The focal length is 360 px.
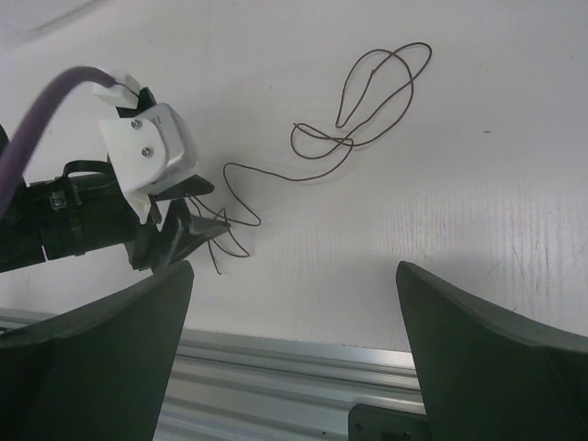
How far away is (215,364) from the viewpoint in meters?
0.390

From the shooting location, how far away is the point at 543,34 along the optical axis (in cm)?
27.3

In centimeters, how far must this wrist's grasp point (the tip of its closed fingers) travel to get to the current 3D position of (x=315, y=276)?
19.8

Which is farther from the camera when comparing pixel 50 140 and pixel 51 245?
pixel 50 140

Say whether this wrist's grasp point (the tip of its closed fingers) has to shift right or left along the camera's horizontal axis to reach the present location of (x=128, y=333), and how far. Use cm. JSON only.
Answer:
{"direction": "left", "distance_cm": 4.0}

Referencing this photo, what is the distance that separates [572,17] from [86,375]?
1.202ft

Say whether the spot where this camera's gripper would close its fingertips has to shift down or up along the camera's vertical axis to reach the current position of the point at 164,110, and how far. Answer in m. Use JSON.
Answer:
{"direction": "up", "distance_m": 0.085}

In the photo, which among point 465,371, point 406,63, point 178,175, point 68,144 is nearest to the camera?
point 465,371

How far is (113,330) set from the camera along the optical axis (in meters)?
0.082

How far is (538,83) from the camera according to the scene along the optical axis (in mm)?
273

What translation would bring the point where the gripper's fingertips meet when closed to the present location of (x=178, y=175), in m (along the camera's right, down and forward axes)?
(-0.076, -0.051, 0.088)

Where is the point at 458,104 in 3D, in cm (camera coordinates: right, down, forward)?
(13.6, -10.1, 29.6)

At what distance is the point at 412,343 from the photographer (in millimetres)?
125

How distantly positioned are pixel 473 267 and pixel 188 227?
228 millimetres

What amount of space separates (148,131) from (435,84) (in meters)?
0.237

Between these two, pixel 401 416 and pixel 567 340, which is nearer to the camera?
pixel 567 340

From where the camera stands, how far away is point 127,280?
1.483 feet

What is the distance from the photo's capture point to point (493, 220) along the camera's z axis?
28.1 centimetres

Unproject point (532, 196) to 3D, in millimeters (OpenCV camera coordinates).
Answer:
(181, -22, 271)

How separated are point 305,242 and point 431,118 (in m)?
0.158

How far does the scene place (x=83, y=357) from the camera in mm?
71

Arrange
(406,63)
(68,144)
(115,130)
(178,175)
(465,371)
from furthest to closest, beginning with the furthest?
(68,144)
(406,63)
(178,175)
(115,130)
(465,371)

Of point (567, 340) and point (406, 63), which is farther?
point (406, 63)

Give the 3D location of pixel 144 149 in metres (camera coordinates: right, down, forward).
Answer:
(-0.089, -0.045, 0.210)

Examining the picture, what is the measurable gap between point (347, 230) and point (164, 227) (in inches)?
6.28

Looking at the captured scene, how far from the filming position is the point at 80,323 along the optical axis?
0.077m

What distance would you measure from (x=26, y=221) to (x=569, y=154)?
38.5 centimetres
